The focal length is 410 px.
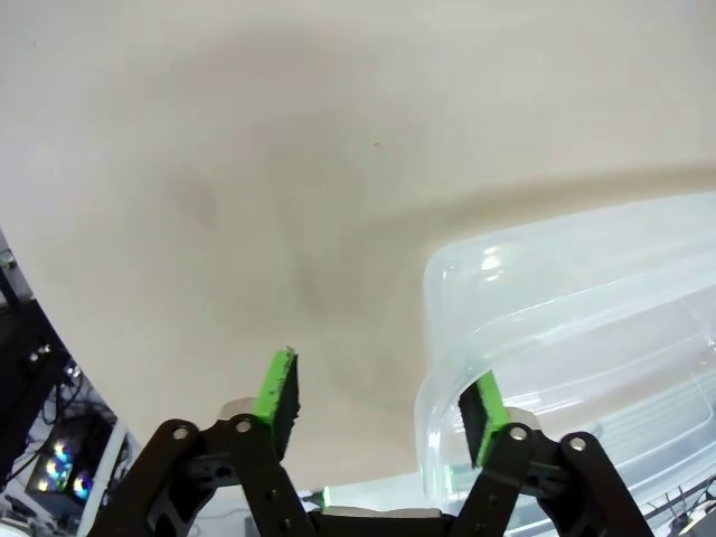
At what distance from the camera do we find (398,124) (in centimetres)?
17.4

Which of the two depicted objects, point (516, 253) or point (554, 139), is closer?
point (554, 139)

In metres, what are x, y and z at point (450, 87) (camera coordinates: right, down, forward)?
(0.041, -0.084, 0.166)

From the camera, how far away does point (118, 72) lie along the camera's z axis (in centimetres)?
15.0

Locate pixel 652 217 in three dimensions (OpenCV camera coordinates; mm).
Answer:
(182, -35, 202)

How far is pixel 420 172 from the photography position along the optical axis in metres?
0.186

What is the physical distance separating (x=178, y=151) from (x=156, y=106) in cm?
2.5

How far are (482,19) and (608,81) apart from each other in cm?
7.5

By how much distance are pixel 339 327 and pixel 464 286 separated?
0.073 m

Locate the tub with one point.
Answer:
(582, 291)

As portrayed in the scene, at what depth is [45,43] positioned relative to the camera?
134mm

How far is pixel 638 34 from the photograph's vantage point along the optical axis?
14.8 cm

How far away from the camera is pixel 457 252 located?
208 mm

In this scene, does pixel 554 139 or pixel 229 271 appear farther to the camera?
pixel 229 271

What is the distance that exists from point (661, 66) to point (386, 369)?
247mm

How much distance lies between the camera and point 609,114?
0.172 m

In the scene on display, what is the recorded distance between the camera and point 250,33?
0.149m

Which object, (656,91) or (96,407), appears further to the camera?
(96,407)
